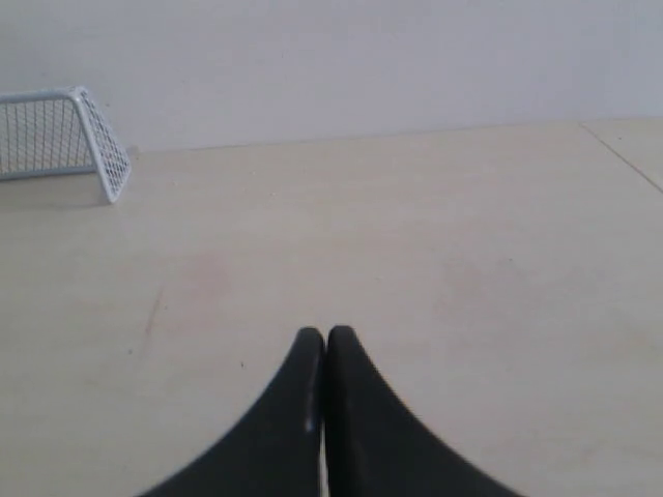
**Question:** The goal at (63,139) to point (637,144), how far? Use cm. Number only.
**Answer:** 69.3

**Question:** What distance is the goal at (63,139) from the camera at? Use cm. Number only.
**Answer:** 62.9

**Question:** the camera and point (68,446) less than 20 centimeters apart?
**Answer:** No

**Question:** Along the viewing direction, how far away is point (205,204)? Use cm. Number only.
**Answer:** 56.4

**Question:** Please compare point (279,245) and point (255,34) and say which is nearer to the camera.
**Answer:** point (279,245)

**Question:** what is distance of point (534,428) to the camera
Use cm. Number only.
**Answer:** 30.7

